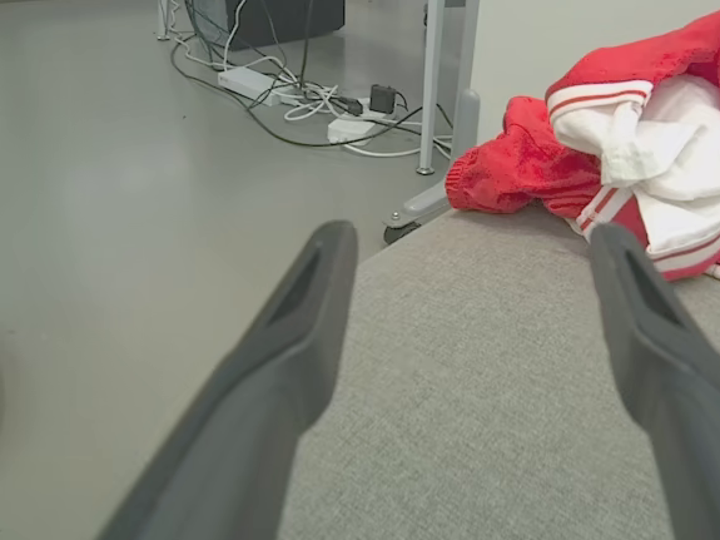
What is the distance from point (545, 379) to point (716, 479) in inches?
9.00

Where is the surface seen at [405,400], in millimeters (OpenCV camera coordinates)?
(21, 57, 282)

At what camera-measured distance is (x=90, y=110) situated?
4.649 feet

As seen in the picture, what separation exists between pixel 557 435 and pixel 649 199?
0.145m

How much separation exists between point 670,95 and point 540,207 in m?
0.113

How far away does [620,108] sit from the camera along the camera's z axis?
0.319 metres

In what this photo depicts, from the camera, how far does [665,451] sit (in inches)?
2.73

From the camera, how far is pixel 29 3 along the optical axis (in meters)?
2.176

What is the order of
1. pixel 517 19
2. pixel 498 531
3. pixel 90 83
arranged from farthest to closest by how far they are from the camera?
pixel 90 83, pixel 517 19, pixel 498 531

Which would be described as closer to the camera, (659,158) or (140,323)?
(659,158)

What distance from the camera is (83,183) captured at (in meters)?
1.157

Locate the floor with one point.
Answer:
[5, 130]

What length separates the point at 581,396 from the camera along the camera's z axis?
0.883 feet

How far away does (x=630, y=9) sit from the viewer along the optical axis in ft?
2.453

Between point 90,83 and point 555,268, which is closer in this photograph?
point 555,268

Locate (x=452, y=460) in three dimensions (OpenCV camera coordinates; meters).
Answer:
(0.038, 0.076, 0.253)

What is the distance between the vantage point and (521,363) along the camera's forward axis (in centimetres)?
28.9

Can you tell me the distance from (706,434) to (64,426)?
0.749 m
